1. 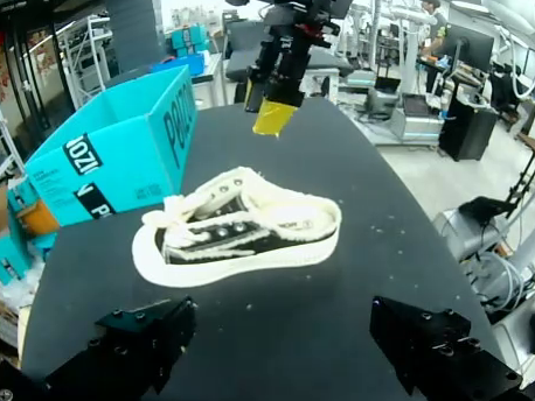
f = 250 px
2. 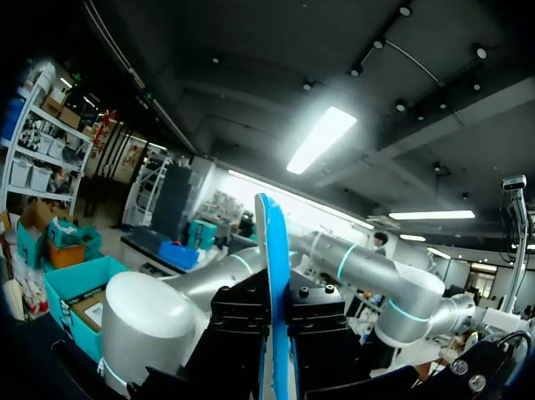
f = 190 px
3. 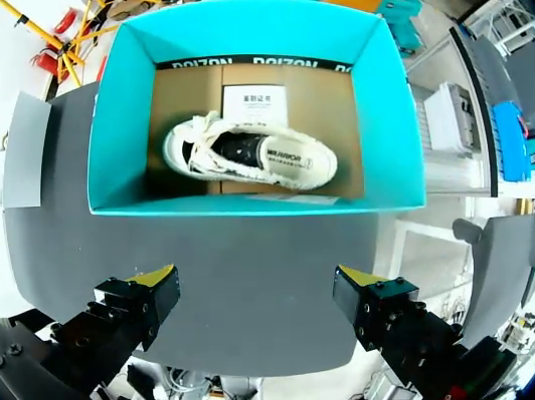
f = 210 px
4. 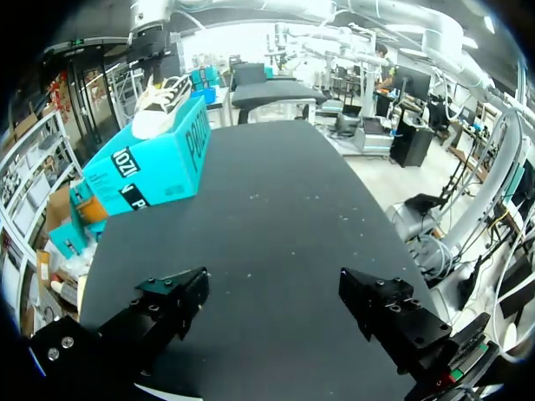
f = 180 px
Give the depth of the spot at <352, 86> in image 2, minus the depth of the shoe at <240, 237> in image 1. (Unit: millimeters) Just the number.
1394

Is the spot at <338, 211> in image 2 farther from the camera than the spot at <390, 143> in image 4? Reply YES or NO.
YES

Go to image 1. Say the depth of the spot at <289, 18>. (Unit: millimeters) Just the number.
137

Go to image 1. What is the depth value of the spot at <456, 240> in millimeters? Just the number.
795

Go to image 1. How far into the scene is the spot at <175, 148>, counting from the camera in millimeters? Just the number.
418

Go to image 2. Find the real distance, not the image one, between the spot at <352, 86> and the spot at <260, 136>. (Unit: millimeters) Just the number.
2087

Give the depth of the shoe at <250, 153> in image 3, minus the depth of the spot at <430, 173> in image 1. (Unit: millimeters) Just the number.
-1324

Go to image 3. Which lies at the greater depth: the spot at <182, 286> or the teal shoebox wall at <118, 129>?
spot at <182, 286>

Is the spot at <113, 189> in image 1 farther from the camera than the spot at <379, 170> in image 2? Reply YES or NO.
NO

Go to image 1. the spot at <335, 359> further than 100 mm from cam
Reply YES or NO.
YES

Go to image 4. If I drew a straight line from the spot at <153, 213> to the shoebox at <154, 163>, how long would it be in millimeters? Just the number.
118

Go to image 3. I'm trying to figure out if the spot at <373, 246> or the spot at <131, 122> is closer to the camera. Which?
spot at <131, 122>

